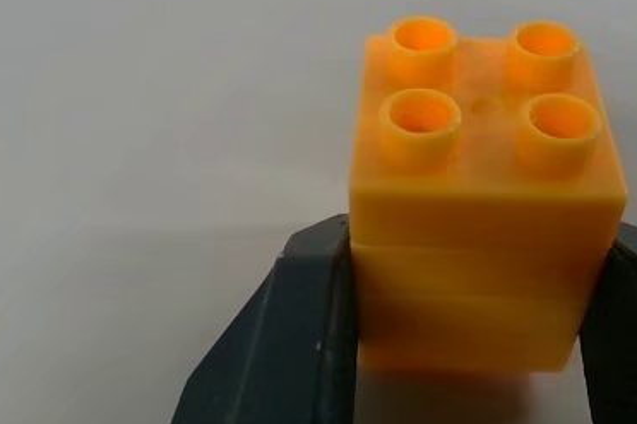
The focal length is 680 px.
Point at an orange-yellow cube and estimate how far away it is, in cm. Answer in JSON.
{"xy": [490, 194], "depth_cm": 7.5}
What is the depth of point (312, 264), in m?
0.077
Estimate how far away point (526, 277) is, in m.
0.084
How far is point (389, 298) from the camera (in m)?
0.088
